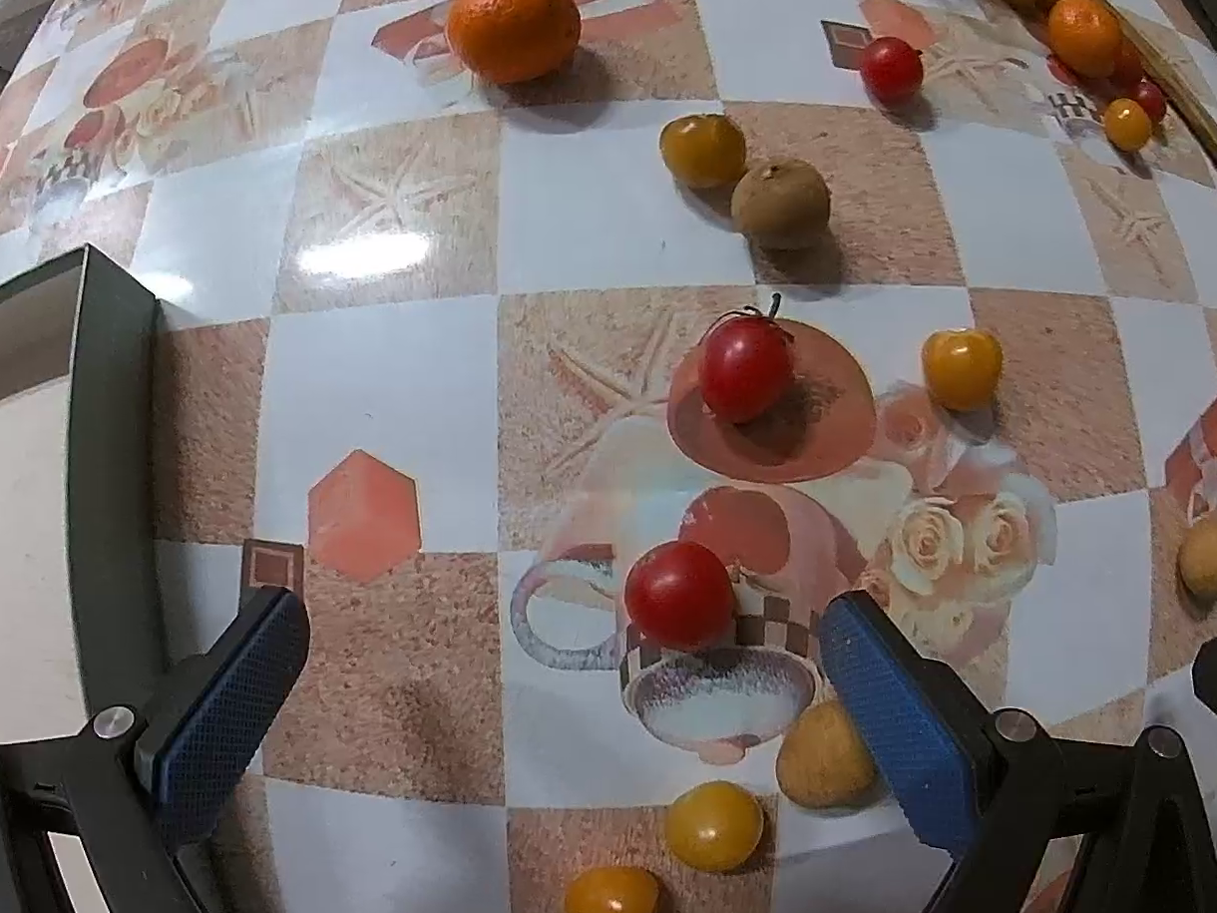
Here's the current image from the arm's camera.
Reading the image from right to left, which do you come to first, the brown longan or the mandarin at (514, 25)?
The brown longan

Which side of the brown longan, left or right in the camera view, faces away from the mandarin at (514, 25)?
Right

